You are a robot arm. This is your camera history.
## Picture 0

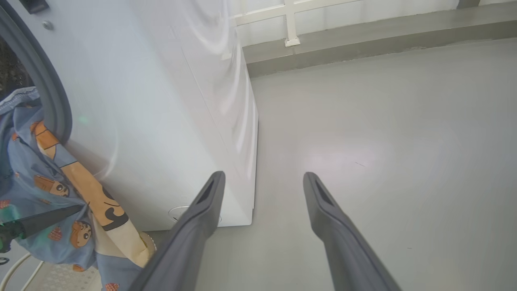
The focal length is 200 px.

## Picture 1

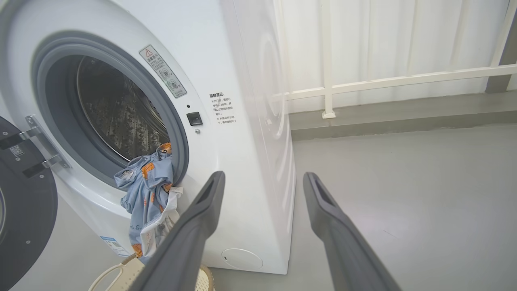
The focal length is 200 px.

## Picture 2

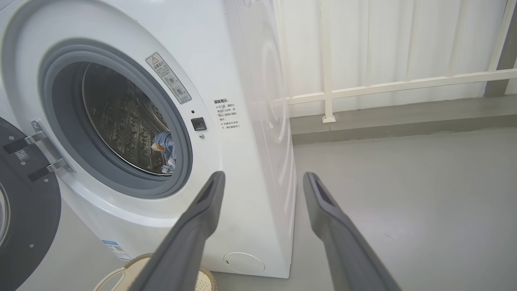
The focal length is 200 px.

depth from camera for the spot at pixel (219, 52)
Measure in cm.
25.2 centimetres
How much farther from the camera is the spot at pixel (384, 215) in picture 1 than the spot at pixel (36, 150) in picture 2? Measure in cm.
19.6 centimetres
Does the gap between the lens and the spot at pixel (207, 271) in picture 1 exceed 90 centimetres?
nope
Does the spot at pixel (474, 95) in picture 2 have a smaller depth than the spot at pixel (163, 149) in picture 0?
nope
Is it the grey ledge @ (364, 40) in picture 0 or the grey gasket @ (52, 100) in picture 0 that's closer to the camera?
the grey gasket
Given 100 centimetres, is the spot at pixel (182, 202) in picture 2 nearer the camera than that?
yep
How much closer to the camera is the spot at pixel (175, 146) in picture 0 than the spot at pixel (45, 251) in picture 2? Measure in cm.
16.7 centimetres
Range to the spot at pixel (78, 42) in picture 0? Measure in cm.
17.7 centimetres
